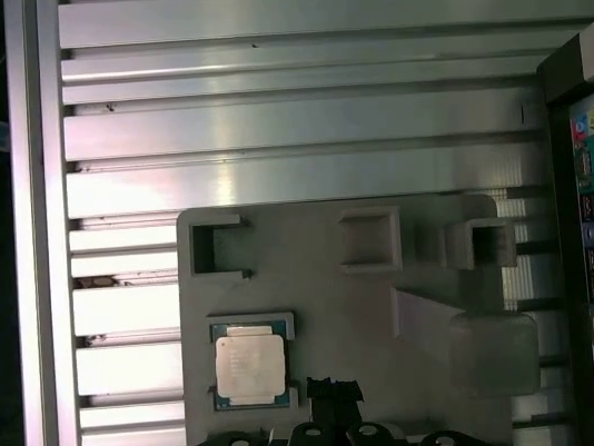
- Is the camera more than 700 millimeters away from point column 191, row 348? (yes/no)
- No.
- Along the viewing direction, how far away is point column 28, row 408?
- 292 millimeters.
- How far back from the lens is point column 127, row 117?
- 307 millimeters.
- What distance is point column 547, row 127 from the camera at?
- 291 millimeters.
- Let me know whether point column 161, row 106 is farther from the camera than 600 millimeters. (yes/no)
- No.
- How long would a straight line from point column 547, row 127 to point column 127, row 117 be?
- 287 millimeters.
